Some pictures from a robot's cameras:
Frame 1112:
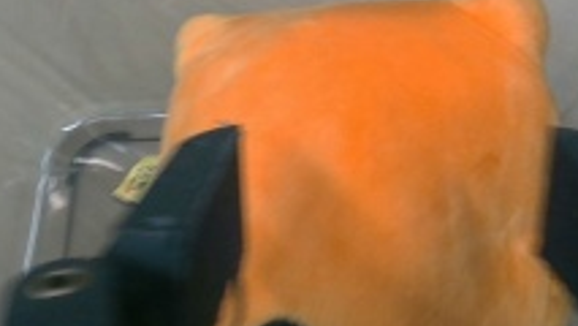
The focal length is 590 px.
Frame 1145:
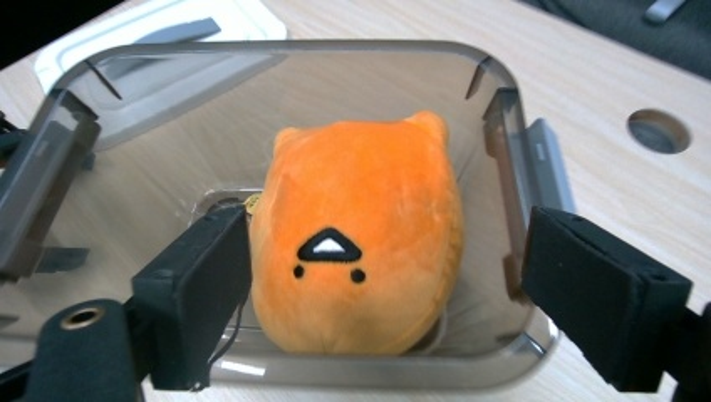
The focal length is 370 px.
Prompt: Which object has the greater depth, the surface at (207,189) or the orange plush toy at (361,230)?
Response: the surface at (207,189)

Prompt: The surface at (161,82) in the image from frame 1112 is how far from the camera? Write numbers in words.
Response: eleven inches

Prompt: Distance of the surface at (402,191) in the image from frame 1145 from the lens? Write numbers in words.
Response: seven inches

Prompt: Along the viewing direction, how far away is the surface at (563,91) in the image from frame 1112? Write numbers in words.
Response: nine inches

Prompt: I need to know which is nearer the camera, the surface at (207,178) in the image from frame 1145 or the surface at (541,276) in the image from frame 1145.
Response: the surface at (541,276) in the image from frame 1145

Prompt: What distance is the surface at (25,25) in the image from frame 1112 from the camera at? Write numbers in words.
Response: eleven inches

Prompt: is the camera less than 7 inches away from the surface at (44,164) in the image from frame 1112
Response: no

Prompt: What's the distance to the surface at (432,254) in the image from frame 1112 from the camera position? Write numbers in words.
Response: four inches

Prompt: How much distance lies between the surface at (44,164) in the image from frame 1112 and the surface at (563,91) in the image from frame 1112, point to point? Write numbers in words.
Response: nine inches

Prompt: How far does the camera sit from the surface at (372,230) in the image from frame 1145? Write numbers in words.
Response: seven inches

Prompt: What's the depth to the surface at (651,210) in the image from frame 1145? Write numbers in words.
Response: eleven inches

